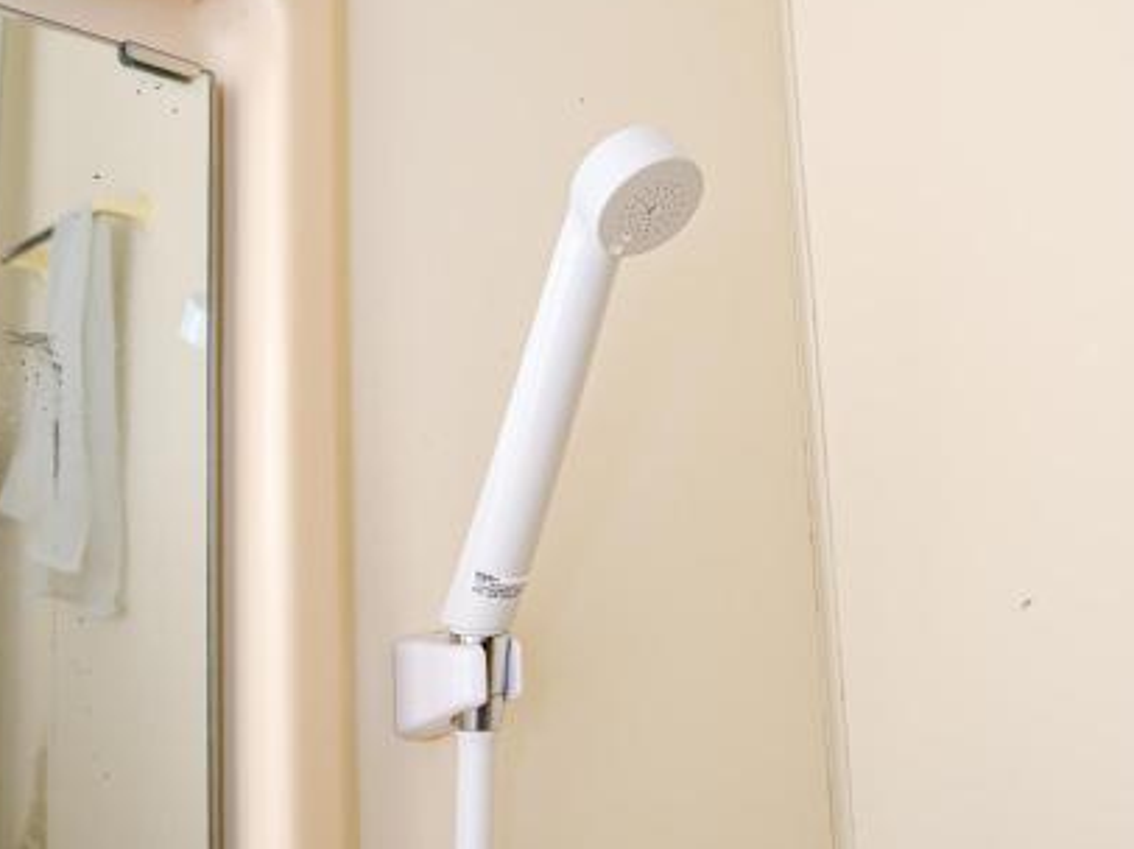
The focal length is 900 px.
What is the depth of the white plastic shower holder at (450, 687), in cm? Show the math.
Edge pixels: (393, 686), (522, 686)
Actual size ≈ 6.4 cm
Size in pixels = 522 - 393 = 129 px
Depth = focal length × actual size / size in pixels = 900 × 6.4 / 129 = 44.7 cm
